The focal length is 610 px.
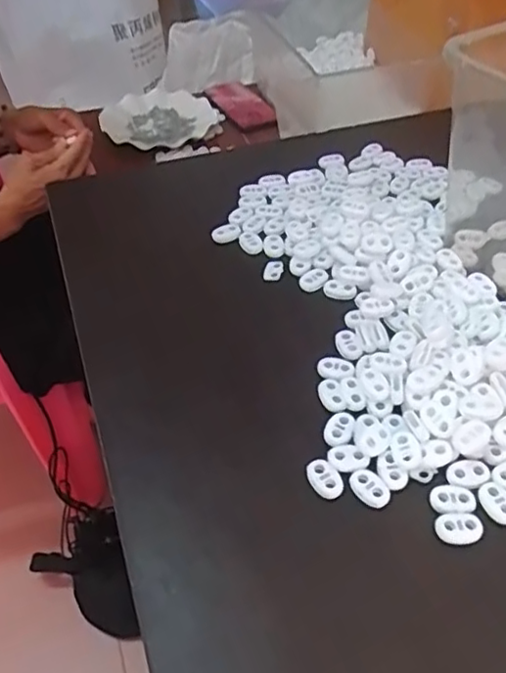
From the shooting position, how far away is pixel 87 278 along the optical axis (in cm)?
43.9

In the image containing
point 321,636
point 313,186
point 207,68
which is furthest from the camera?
point 207,68

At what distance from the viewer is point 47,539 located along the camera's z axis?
1128 millimetres

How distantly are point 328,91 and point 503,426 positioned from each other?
0.624 metres

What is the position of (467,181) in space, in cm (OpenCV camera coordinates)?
(17.6, -12.8, 50.6)

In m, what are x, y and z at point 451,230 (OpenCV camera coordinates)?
(0.147, -0.079, 0.456)

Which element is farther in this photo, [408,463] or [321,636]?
[408,463]

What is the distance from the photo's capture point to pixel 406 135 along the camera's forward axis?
0.553 meters

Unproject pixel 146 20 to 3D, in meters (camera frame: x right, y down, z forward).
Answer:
(-0.263, -0.780, 1.513)

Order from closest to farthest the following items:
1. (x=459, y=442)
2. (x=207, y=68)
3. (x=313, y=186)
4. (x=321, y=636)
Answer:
1. (x=321, y=636)
2. (x=459, y=442)
3. (x=313, y=186)
4. (x=207, y=68)

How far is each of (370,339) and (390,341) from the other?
0.040 ft

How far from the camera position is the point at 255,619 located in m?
0.283

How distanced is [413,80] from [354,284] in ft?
1.839

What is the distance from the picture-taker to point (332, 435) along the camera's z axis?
0.341m

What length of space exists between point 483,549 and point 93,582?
0.873m

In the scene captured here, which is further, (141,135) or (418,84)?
(141,135)

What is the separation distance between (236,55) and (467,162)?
991mm

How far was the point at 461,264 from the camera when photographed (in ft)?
1.412

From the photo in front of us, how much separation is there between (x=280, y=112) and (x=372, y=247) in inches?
17.76

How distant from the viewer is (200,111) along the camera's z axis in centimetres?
104.8

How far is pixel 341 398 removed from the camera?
0.358 meters

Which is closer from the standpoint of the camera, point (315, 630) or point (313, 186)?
point (315, 630)

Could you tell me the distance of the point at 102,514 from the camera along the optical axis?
1.047 meters
